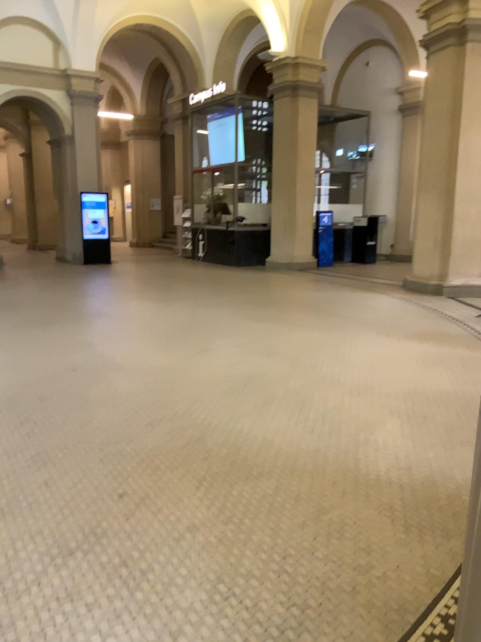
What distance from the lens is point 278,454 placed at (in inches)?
121

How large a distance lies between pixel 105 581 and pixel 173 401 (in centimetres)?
193

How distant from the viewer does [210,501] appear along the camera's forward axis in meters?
2.57

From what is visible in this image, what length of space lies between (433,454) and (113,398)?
223cm

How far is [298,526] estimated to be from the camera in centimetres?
237

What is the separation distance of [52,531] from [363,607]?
1.32 meters

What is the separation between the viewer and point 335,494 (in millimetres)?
2646

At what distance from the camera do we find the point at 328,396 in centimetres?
403

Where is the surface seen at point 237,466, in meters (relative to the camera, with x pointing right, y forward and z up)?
(-0.02, 2.93, -0.81)

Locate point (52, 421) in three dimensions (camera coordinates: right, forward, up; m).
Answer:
(-1.24, 3.51, -0.67)

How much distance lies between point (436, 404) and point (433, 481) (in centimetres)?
123

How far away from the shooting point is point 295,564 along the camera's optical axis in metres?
2.12

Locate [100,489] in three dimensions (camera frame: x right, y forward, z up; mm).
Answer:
(-705, 2666, -847)

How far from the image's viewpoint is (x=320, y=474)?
9.34ft

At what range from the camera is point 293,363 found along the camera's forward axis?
482 centimetres

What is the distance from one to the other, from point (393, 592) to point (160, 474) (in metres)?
1.32

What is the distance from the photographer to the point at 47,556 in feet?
7.06
